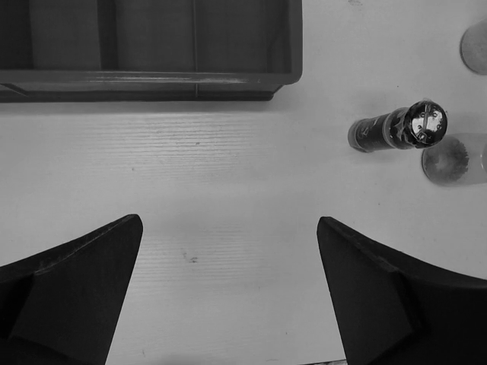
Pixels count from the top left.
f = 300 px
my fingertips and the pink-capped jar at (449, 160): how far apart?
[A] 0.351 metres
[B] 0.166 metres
A
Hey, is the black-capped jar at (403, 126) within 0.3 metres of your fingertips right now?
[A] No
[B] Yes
B
